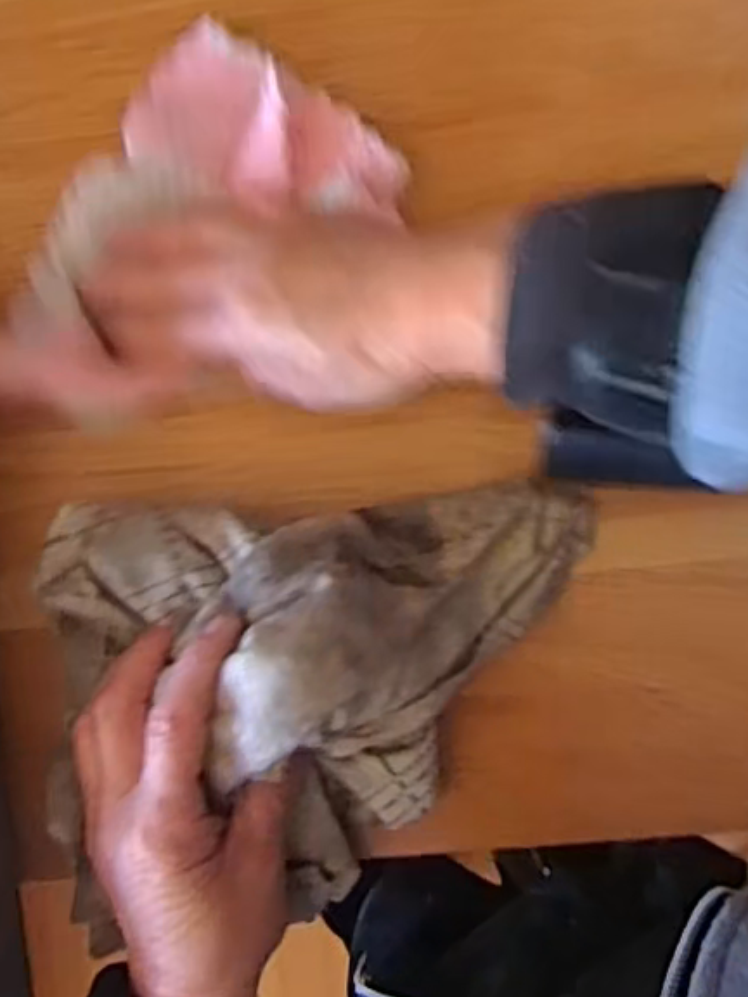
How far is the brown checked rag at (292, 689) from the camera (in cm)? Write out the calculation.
Edge pixels: (43, 547), (592, 547)
Physical span ≈ 19.0 cm
Span in pixels = 592 - 43 = 549 px
Focal length ≈ 1000 px
Distance from the camera = focal length * physical span / span in pixels = 1000 * 19.0 / 549 = 34.6 cm
